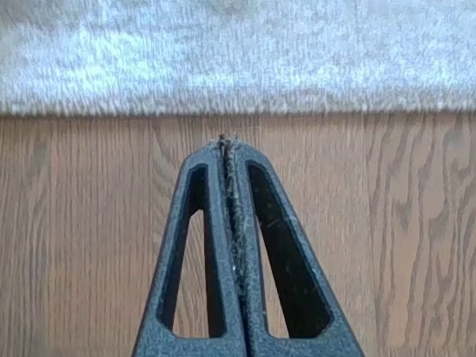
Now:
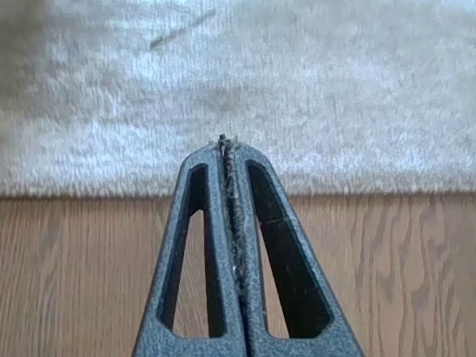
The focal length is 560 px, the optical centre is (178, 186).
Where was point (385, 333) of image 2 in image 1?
[398, 264]
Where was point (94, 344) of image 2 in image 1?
[88, 275]
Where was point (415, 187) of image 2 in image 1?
[441, 104]
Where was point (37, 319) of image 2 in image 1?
[27, 249]
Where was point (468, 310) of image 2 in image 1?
out of view
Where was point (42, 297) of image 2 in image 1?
[32, 226]
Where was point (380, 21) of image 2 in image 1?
out of view
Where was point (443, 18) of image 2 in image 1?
out of view
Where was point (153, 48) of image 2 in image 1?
out of view
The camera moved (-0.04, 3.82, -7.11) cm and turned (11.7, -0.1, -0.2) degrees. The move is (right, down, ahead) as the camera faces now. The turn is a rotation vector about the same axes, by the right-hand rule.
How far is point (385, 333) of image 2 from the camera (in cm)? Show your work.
Same point in image 1: (398, 264)
Lens distortion: small
Corrected for the turn = (398, 264) rotated by (-11.7, 0.1, 0.2) degrees = (410, 387)
Parallax in y = 387 - 333 = 54 px
Pixels from centre = 387 - 186 = 201 px
Depth = (focal length · move down - pixels from centre · move ahead) / parallax = (560 · 3.82 - 201 · (-7.11)) / 54 = (2139.2 - (-1429.11)) / 54 = 3568.31 / 54 = 66.1 cm
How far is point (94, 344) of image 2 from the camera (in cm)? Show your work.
Same point in image 1: (88, 275)
Lens distortion: small
Corrected for the turn = (88, 275) rotated by (-11.7, 0.1, 0.2) degrees = (83, 398)
Parallax in y = 398 - 344 = 54 px
Pixels from centre = 398 - 186 = 212 px
Depth = (focal length · move down - pixels from centre · move ahead) / parallax = (560 · 3.82 - 212 · (-7.11)) / 54 = (2139.2 - (-1507.32)) / 54 = 3646.52 / 54 = 67.5 cm
